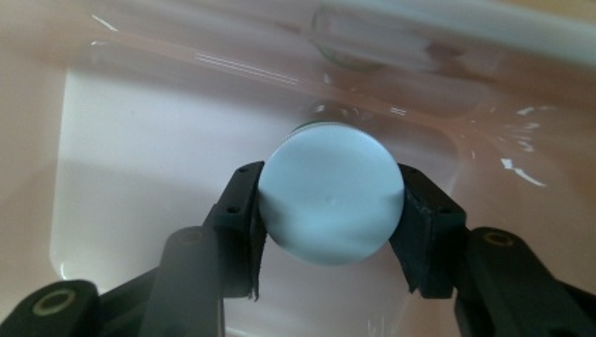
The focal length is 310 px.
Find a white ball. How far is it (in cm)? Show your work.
Pixel: (329, 181)
Edge pixels: (276, 152), (387, 238)
Size in pixels = √((387 - 276)² + (238 - 152)²) = 140 px
Real size ≈ 4.0 cm
Distance from the camera = focal length · real size / size in pixels = 310 · 4.0 / 140 = 8.9 cm
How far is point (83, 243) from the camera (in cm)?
17.7
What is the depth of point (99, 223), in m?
0.174
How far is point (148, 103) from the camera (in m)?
0.157
